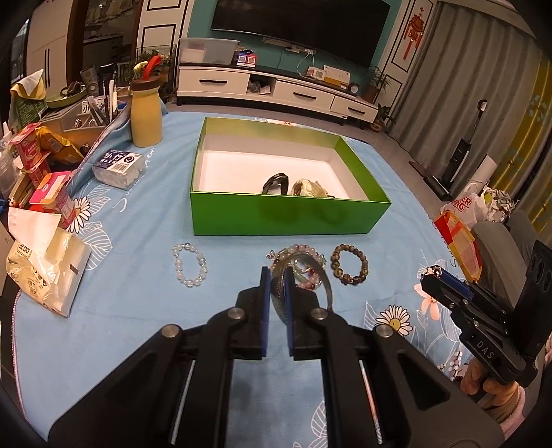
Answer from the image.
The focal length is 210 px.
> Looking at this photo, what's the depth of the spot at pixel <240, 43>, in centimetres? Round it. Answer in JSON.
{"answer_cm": 147}
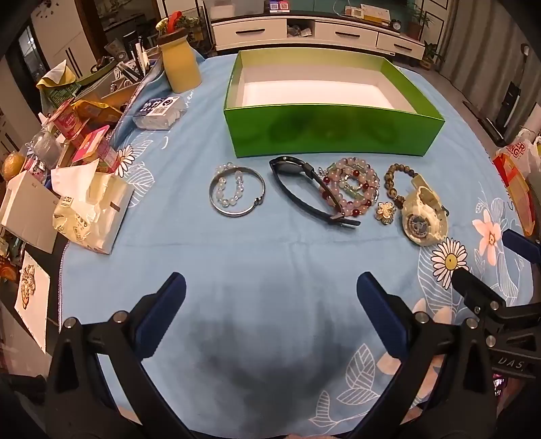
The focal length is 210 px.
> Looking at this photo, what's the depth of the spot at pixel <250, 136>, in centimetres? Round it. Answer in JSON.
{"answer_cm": 22}
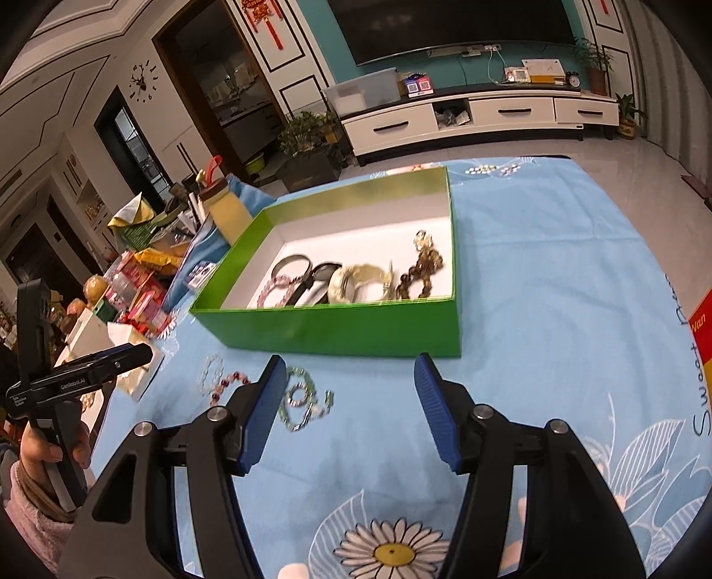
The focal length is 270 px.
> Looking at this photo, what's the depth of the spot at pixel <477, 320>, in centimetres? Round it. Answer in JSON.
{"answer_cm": 22}
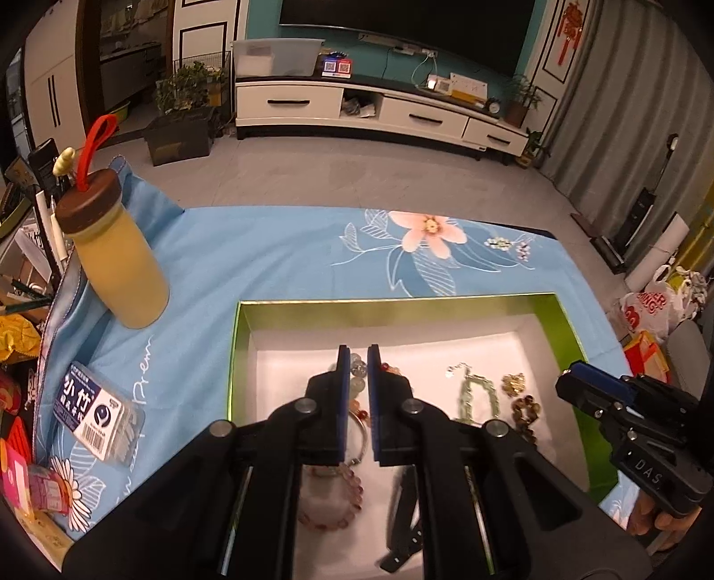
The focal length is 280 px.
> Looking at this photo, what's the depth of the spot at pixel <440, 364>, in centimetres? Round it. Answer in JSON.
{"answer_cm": 23}
